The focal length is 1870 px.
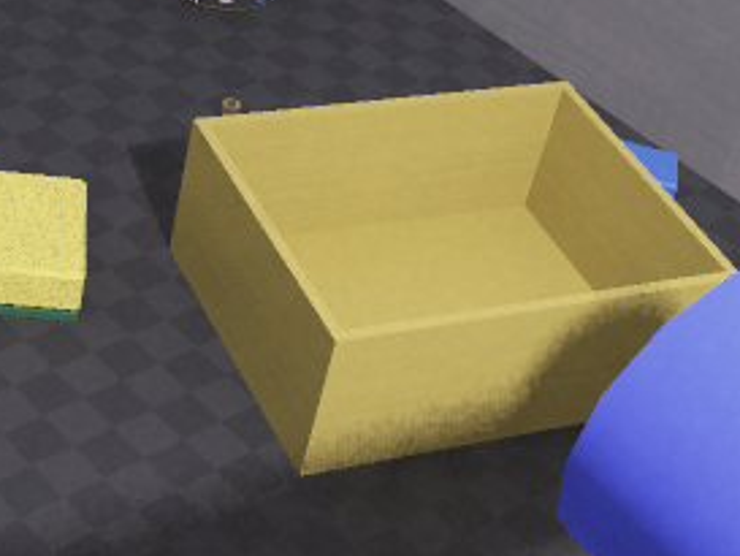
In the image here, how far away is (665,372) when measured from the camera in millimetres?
271

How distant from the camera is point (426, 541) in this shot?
777 mm

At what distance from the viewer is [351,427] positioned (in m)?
0.783

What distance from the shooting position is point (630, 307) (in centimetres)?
81.4

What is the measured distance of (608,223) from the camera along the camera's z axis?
0.911 metres

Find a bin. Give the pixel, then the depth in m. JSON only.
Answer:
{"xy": [429, 248], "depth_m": 0.928}

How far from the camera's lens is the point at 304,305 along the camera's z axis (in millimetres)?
764
